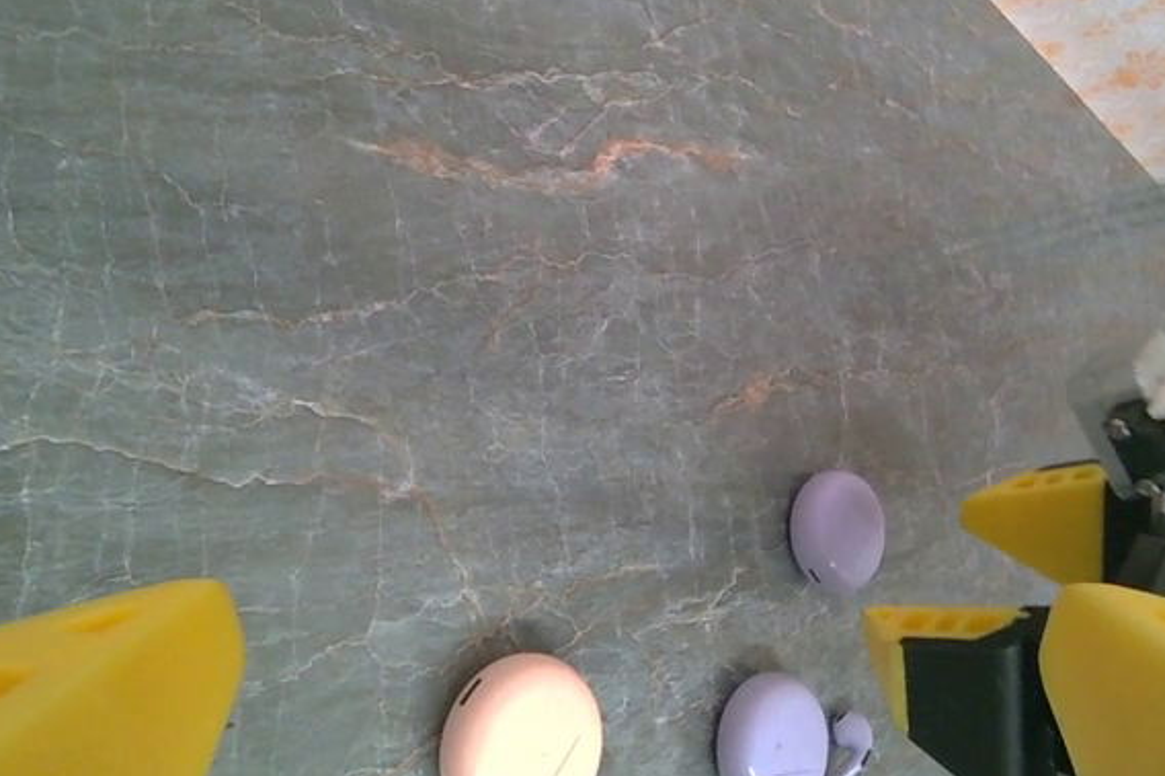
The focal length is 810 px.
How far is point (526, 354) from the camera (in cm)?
26.7
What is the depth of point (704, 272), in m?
0.33
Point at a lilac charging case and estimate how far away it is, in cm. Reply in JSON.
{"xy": [837, 524], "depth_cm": 33.4}
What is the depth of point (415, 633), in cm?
22.8
